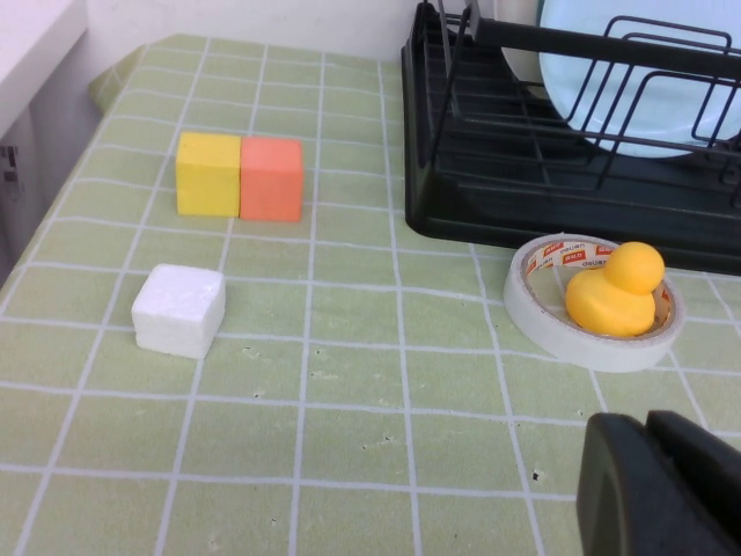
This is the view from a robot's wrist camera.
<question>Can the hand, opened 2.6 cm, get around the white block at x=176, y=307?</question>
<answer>no</answer>
